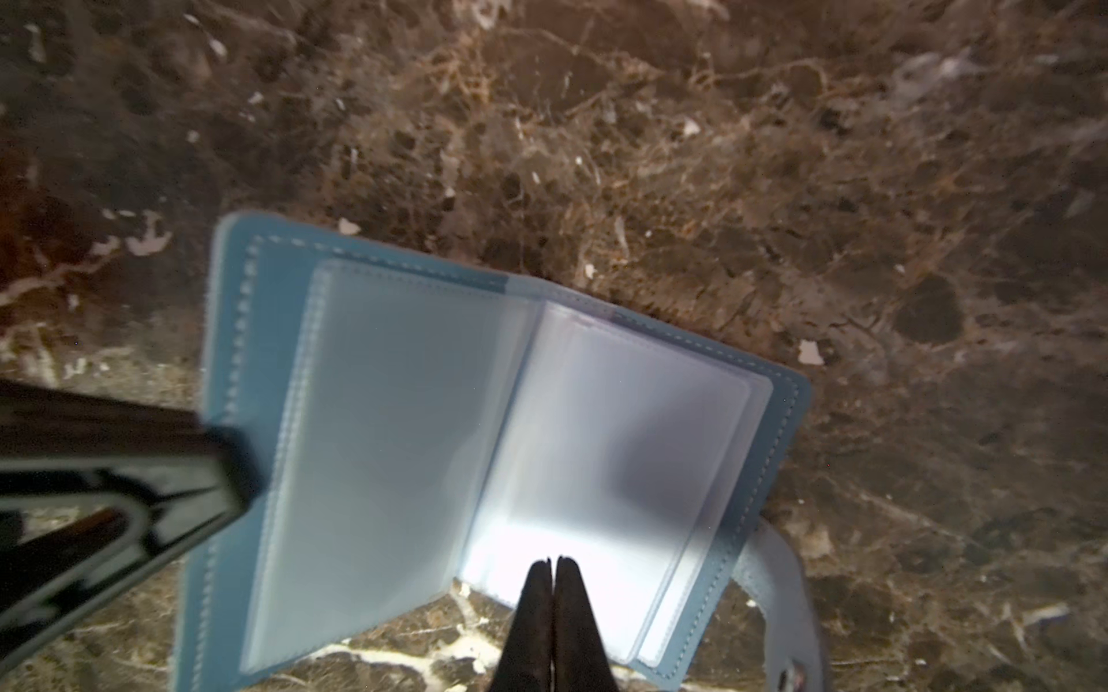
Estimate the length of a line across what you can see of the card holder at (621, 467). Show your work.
Real span ≈ 12.9 cm
Opposite edges: (250, 455), (761, 503)
Span in pixels = √((761 − 250)² + (503 − 455)²) = 513 px
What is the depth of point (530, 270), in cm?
12.2
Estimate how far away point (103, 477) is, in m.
0.060
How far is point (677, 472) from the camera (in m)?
0.119
